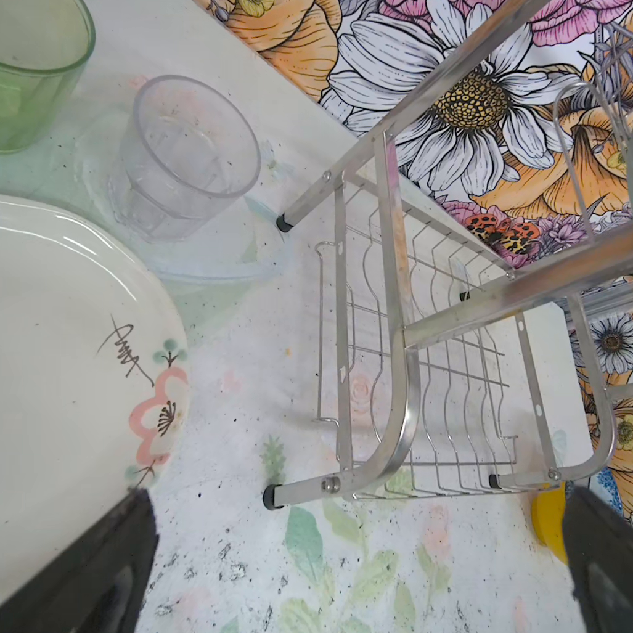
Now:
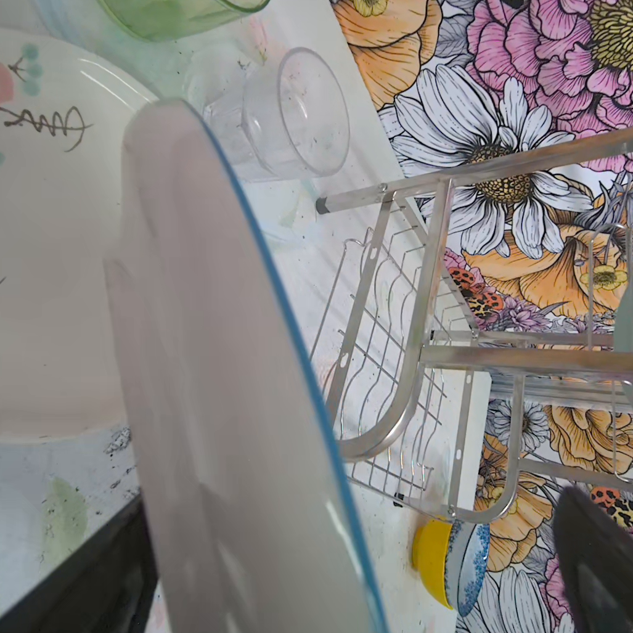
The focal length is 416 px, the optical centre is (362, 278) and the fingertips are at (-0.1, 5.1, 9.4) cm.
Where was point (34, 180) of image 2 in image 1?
out of view
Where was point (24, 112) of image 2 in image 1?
out of view
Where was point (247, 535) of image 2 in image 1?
out of view
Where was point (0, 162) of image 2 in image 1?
out of view
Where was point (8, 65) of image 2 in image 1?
out of view
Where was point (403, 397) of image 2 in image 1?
[397, 395]
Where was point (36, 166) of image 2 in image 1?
out of view
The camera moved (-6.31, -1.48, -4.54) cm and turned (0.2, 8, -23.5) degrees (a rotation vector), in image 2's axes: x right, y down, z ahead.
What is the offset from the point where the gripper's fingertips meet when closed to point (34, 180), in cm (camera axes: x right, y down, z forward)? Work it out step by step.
In image 1: out of view, so can't triangulate
Estimated depth ≈ 22.3 cm
Right of the camera ≈ -17.6 cm
Down from the camera ≈ -4.9 cm
From the fingertips = (right, down, depth) - fingertips = (-17.6, -4.9, 22.3) - (-0.1, 5.1, 9.4) = (-17.5, -10.0, 12.9) cm
Between the fingers? no
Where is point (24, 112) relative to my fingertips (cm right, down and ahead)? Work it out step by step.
In image 1: out of view, so can't triangulate
Estimated depth ≈ 21.8 cm
Right of the camera ≈ -17.7 cm
Down from the camera ≈ -8.1 cm
From the fingertips = (right, down, depth) - fingertips = (-17.7, -8.1, 21.8) - (-0.1, 5.1, 9.4) = (-17.6, -13.2, 12.4) cm
Between the fingers? no
